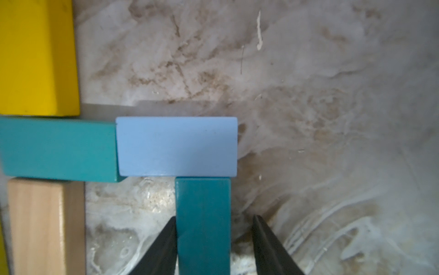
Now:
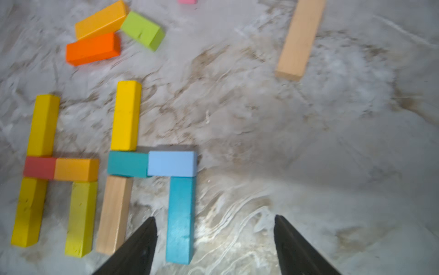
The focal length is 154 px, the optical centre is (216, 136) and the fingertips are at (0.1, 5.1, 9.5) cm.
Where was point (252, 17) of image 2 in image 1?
out of view
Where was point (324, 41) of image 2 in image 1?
out of view
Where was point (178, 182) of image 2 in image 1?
[195, 189]
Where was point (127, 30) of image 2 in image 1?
out of view
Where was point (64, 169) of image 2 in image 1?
out of view
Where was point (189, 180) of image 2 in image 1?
[222, 182]
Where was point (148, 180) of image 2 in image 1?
[122, 182]
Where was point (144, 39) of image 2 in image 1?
out of view
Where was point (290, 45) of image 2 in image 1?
out of view
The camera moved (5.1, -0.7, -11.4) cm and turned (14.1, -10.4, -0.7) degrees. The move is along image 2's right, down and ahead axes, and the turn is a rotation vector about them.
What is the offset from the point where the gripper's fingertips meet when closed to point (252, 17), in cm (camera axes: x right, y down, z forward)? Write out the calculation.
Same point in image 1: out of view, so can't triangulate
Estimated depth ≈ 20.5 cm
Right of the camera ≈ 4.9 cm
Down from the camera ≈ -14.7 cm
Offset = (right, down, depth) − fingertips = (4.9, -14.7, 20.5) − (0.1, 5.1, 9.5) = (4.8, -19.8, 11.0) cm
If I closed now, would that point be between the fingertips? no
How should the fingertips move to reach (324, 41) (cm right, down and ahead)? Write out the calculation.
Same point in image 1: out of view, so can't triangulate
Estimated depth ≈ 18.5 cm
Right of the camera ≈ 13.0 cm
Down from the camera ≈ -10.6 cm
Offset = (right, down, depth) − fingertips = (13.0, -10.6, 18.5) − (0.1, 5.1, 9.5) = (12.9, -15.7, 9.0) cm
If I closed now, would that point be between the fingertips? no
